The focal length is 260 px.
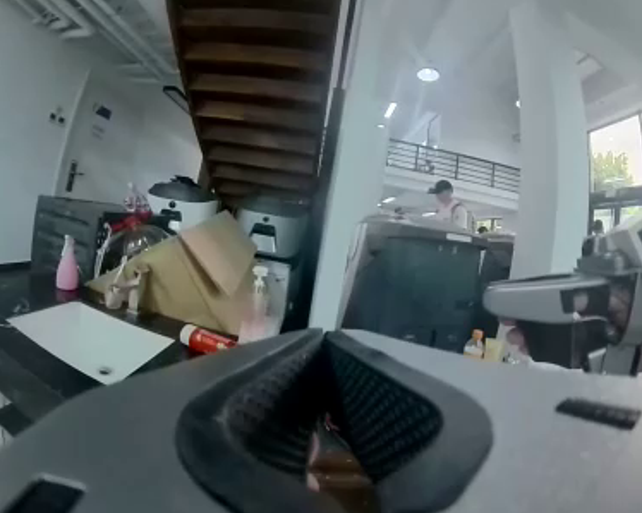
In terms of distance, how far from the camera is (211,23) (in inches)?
51.55

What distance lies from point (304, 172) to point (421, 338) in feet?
6.824

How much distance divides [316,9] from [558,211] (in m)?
1.882

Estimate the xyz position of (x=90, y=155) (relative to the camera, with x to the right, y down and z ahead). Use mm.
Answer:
(-2684, -1034, 2233)

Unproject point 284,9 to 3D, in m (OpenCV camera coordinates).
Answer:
(-0.274, -1.714, 1.290)

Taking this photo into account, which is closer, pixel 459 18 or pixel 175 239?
pixel 175 239

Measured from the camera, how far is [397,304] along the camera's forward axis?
3.633ft

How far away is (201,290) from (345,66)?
2.212m

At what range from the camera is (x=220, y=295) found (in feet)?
2.955

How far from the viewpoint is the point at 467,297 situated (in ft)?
3.746

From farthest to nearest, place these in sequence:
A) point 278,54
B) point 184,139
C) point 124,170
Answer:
point 184,139, point 124,170, point 278,54

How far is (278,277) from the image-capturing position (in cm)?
148.9

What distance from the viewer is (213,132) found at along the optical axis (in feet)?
7.686

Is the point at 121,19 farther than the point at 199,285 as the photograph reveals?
Yes

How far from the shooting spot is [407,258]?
1.098 m

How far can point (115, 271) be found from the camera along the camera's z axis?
91.7 cm

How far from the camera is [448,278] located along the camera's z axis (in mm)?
1116

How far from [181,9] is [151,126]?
2380 millimetres

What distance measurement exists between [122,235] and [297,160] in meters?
1.957

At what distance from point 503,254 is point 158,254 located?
1.505m

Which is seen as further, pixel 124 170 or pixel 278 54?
pixel 124 170

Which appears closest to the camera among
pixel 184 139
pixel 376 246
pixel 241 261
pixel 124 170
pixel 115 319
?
pixel 115 319

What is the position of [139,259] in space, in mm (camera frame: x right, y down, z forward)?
(-643, 34, 825)
